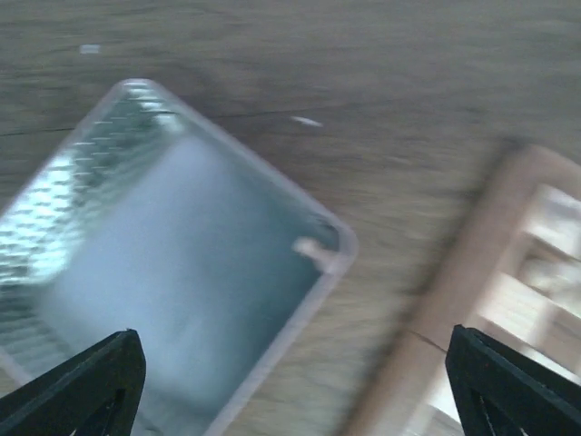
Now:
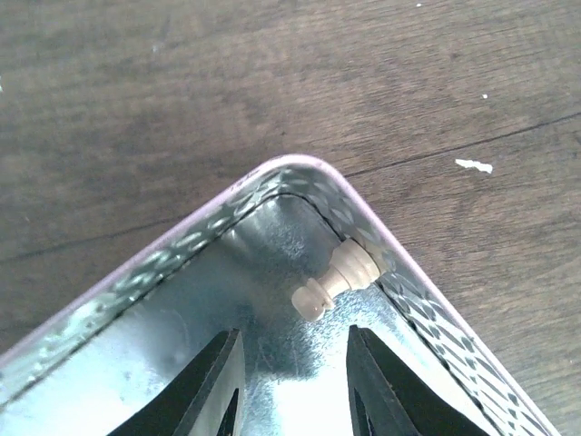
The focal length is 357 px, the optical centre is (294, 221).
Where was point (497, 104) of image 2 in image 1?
[327, 91]
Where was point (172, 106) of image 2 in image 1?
[165, 71]
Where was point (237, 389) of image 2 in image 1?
on the gripper
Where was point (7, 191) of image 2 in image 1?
[85, 98]
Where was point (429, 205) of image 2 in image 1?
[277, 136]
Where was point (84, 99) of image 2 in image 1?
[126, 63]
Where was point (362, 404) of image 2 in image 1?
on the gripper
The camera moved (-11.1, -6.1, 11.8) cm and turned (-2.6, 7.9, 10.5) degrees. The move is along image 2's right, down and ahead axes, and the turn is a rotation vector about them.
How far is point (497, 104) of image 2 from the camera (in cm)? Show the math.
Match in image 1: (327, 91)
Lens distortion: small
Without the rotation = (327, 91) rotated by (2.6, -7.9, -10.5) degrees = (252, 73)
Disparity in x = 252 − 497 = -245 px
Pixels from centre = 252 − 294 = -42 px
Depth = (focal length × move right − pixels from centre × move ahead) / disparity = (357 × (-11.1) − (-42) × 11.8) / (-245) = (-3962.7 − (-495.6)) / (-245) = -3467.1 / (-245) = 14.2 cm
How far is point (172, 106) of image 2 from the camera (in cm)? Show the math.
Match in image 1: (165, 71)
Lens distortion: small
Without the rotation = (165, 71) rotated by (2.6, -7.9, -10.5) degrees = (73, 74)
Disparity in x = 73 − 172 = -99 px
Pixels from centre = 73 − 294 = -221 px
Depth = (focal length × move right − pixels from centre × move ahead) / disparity = (357 × (-11.1) − (-221) × 11.8) / (-99) = (-3962.7 − (-2607.8)) / (-99) = -1354.9 / (-99) = 13.7 cm
